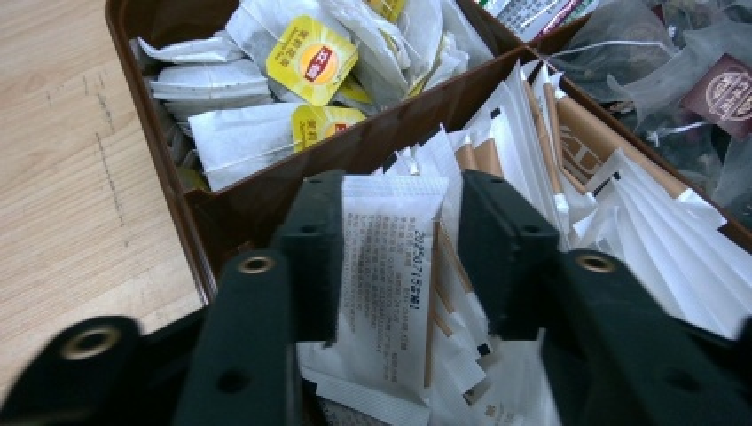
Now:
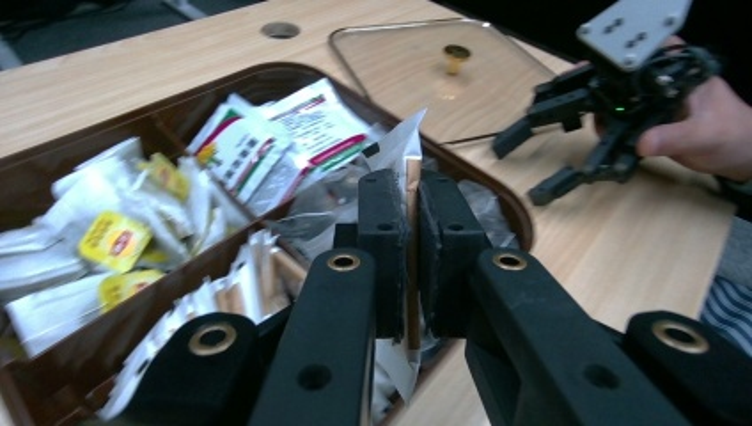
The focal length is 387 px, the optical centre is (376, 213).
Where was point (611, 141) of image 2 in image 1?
out of view
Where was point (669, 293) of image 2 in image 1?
out of view
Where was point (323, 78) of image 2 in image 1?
out of view
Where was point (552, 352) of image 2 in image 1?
on the gripper
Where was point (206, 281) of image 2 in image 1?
[440, 131]
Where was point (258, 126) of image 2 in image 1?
out of view
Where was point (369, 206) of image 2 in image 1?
moved
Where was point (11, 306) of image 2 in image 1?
[192, 121]
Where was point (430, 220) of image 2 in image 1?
on the gripper
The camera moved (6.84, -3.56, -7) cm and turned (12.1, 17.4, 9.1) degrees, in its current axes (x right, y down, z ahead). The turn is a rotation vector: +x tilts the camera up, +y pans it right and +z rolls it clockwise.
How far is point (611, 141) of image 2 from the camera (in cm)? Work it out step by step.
Match in image 1: out of view, so can't triangulate
Estimated depth ≈ 29.4 cm
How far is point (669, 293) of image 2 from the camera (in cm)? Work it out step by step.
Match in image 1: out of view, so can't triangulate
Estimated depth ≈ 28.2 cm
